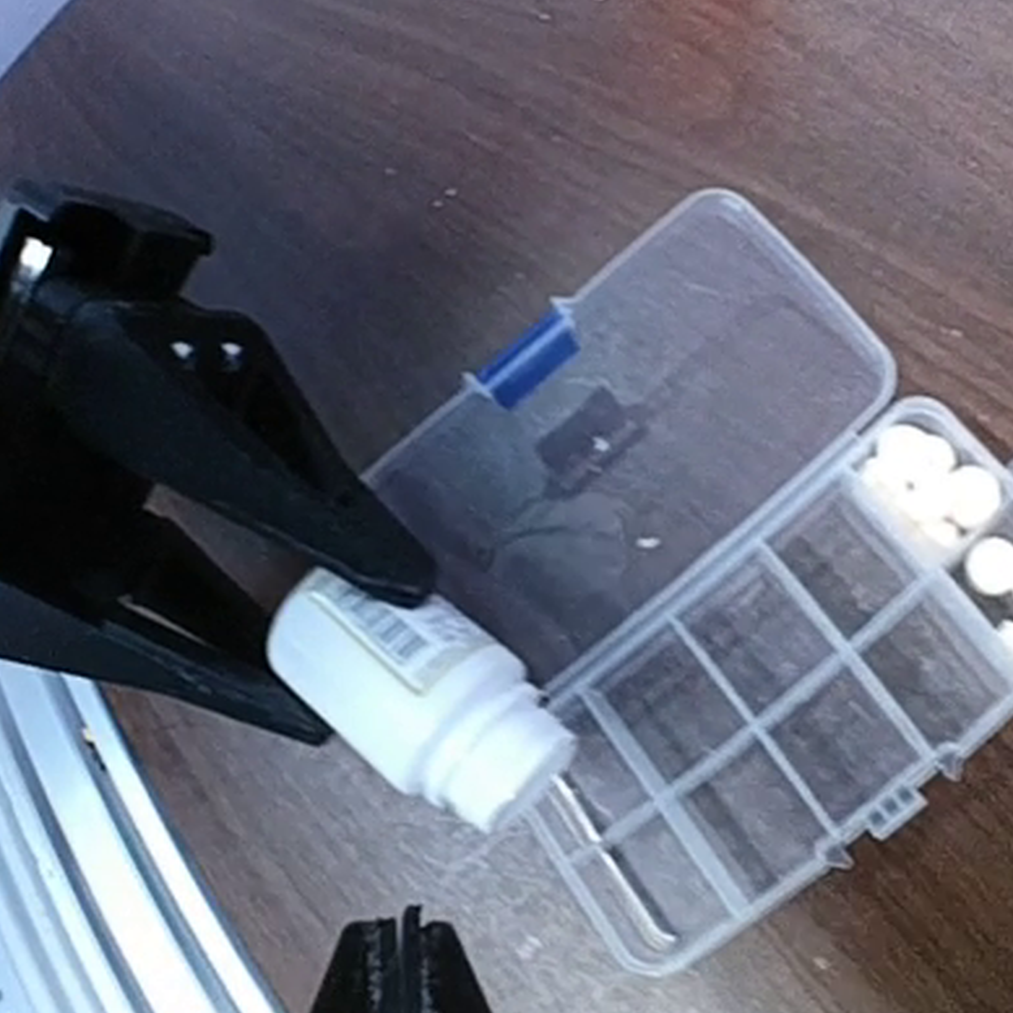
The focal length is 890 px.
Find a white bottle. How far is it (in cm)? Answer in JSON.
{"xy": [420, 691], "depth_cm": 14.9}
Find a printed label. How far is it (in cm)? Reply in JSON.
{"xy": [428, 639], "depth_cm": 15.5}
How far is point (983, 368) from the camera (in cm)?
17.5
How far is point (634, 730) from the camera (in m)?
0.190
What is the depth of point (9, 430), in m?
0.152
